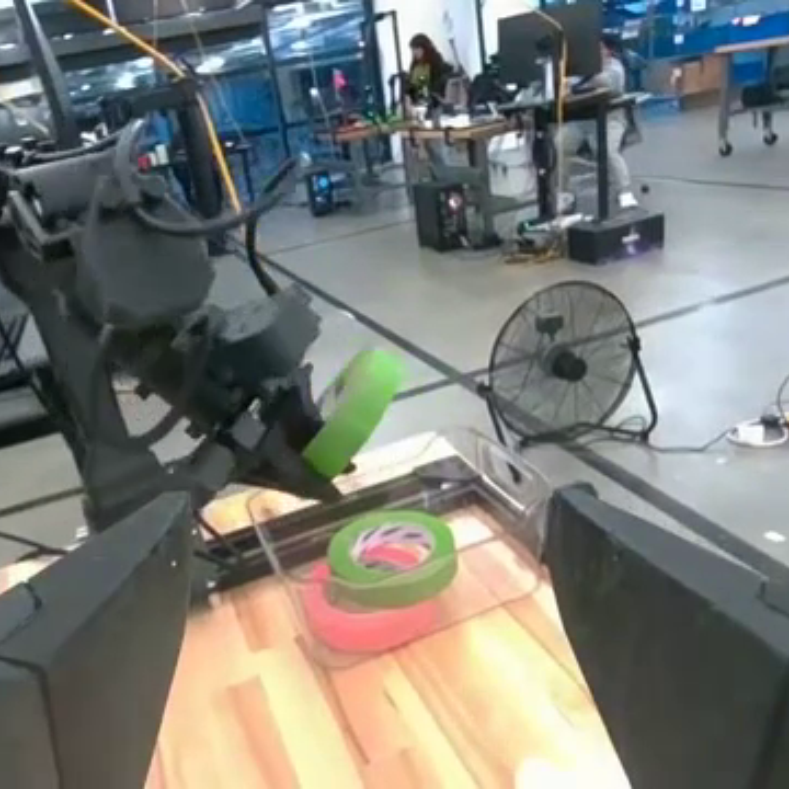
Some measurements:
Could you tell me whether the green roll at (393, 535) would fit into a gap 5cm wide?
no
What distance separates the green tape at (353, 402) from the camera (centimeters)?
It's roughly 45.3cm from the lens.
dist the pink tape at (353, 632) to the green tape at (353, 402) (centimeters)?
That's roughly 25.9cm.
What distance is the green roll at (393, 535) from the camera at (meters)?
About 0.645m.
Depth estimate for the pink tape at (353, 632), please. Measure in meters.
I'd estimate 0.617m.
